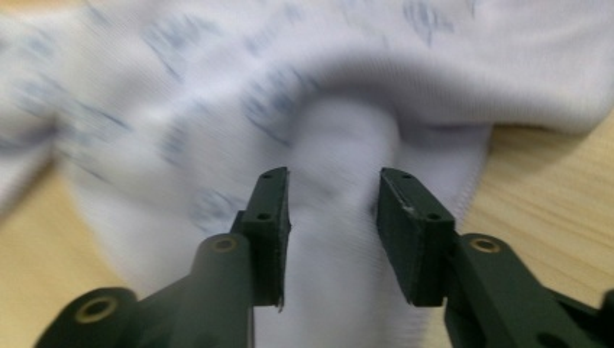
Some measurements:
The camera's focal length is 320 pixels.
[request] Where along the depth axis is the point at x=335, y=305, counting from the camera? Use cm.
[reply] It's roughly 9.1 cm from the lens.
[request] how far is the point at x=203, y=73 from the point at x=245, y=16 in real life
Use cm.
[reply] Estimated: 4.0 cm.
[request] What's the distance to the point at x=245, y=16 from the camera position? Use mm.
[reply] Maybe 173 mm.
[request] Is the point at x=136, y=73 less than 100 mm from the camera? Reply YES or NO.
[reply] NO.
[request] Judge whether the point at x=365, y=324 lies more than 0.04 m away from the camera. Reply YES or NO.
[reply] YES.
